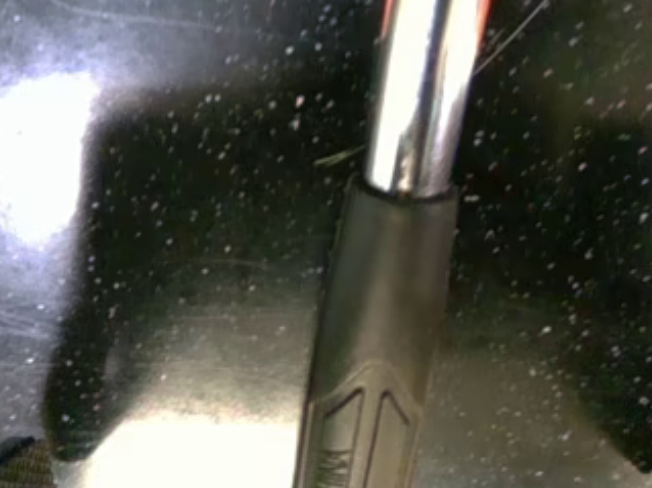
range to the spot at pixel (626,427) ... 92 mm
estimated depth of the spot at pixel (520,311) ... 86 mm
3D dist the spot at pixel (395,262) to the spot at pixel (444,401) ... 29 mm
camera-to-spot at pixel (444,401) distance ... 92 mm
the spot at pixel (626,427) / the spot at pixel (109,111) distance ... 80 mm
